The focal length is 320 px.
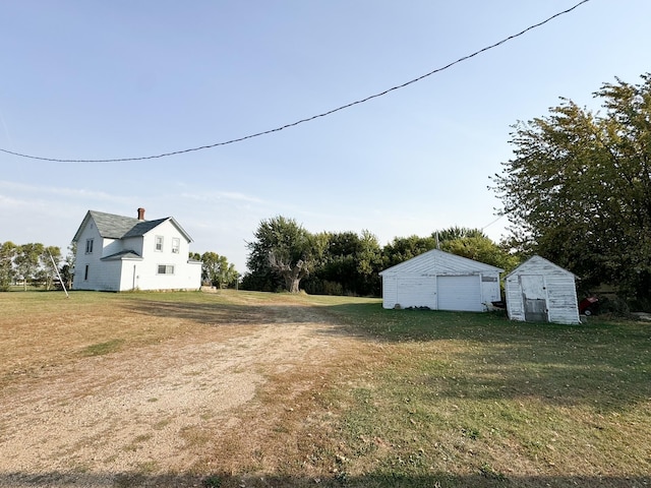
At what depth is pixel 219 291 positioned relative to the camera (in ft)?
104

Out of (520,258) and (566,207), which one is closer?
(566,207)

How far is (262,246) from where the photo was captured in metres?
42.7

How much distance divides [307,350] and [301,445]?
4674 millimetres

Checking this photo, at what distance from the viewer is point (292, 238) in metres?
41.5

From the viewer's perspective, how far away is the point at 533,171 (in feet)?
56.5

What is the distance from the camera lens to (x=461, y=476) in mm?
2939

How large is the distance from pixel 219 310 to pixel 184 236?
15230mm

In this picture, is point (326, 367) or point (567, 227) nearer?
point (326, 367)

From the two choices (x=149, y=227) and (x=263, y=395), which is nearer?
(x=263, y=395)

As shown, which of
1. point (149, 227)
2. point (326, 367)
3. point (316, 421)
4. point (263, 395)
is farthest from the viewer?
point (149, 227)

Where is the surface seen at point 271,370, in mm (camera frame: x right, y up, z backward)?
(-1057, -2460, -6266)

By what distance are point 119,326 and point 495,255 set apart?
77.6ft

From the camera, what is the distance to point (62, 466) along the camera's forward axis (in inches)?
118

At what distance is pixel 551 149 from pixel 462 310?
9.96m

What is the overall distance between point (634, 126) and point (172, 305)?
24.4 metres

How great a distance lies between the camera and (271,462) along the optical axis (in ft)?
10.3

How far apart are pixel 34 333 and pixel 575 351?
47.3ft

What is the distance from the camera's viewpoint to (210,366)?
6.46 meters

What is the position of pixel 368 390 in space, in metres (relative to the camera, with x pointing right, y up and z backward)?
(0.69, -2.36, -5.18)

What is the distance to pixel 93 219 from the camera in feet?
91.0

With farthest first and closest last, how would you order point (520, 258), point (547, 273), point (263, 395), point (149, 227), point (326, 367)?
1. point (149, 227)
2. point (520, 258)
3. point (547, 273)
4. point (326, 367)
5. point (263, 395)

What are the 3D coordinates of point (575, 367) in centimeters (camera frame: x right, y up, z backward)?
(513, -254, -662)
